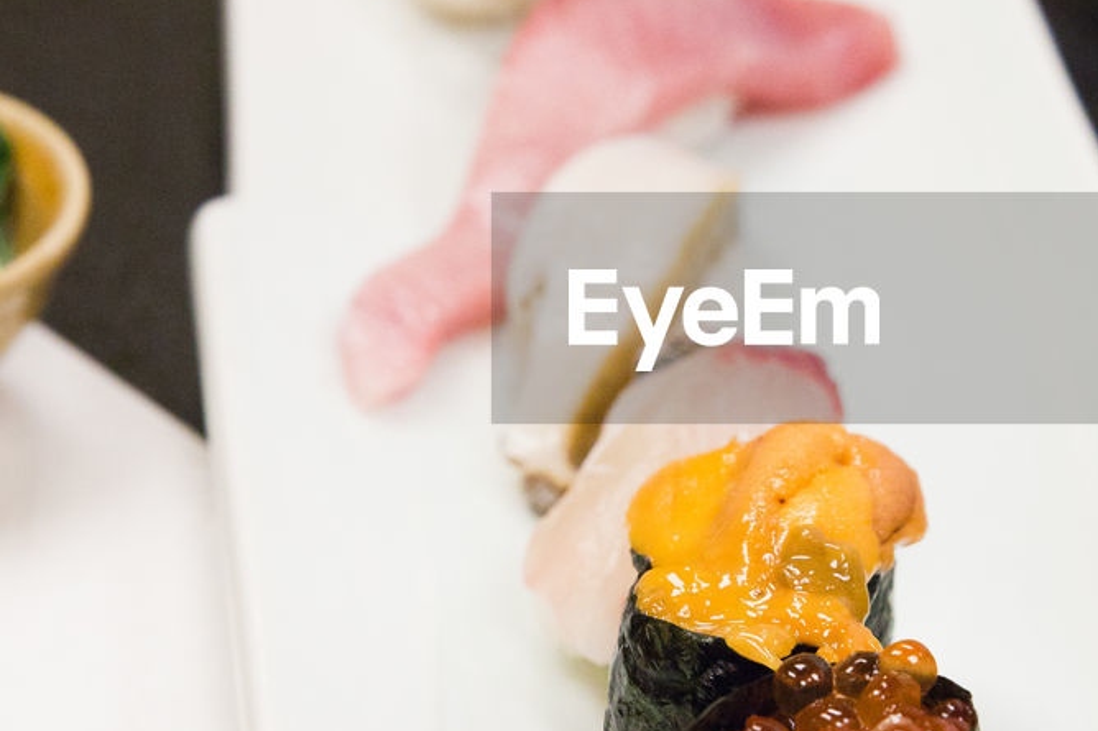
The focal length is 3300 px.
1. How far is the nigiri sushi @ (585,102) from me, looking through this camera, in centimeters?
47.1 cm
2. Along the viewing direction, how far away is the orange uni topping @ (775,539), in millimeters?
353 mm
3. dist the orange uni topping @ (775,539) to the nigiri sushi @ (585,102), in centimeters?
13.3 cm
